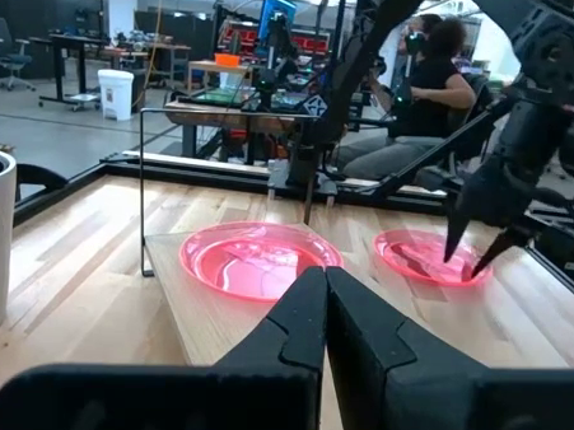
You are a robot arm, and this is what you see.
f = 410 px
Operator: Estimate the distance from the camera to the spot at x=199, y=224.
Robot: Approximately 62.5 cm.
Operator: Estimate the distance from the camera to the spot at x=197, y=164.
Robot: Approximately 87.3 cm.
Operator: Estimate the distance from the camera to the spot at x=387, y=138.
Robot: Approximately 240.5 cm.
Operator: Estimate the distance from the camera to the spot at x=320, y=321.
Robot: Approximately 7.3 cm.
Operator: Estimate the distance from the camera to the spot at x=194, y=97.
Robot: Approximately 212.3 cm.
